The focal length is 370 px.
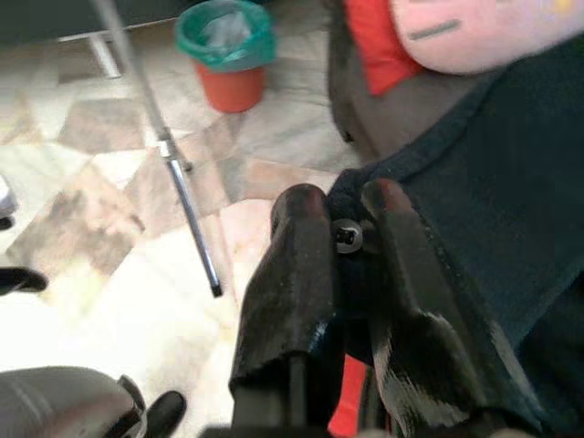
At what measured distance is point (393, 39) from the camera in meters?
0.64

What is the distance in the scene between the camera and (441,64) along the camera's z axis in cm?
60.5

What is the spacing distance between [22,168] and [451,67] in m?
1.17

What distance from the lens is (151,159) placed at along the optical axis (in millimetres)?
1096

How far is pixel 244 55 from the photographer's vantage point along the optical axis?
0.98m

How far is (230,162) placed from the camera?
1083 mm

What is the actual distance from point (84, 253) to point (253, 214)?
0.44 m

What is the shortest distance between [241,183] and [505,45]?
0.69m

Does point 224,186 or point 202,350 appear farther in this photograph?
point 224,186

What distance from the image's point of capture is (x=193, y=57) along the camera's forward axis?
100.4cm

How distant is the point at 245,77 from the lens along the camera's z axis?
1.07 meters

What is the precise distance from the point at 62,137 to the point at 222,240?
25.61 inches

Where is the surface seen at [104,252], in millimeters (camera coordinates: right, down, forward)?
(-479, 97, 939)

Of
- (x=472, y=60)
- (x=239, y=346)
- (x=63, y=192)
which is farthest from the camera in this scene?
(x=63, y=192)

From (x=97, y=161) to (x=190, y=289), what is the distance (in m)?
0.52

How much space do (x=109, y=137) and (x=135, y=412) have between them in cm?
92.7

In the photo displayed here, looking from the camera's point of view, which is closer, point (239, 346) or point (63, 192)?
point (239, 346)

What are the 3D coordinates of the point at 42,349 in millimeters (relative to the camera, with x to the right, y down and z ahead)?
(-556, 299, 818)

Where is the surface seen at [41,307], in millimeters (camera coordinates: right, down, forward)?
(-590, 221, 866)

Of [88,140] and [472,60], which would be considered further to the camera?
[88,140]

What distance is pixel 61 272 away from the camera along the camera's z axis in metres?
0.91

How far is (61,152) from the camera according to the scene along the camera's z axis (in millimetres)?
1116

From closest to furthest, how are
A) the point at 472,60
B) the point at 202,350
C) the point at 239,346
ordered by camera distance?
the point at 239,346
the point at 472,60
the point at 202,350
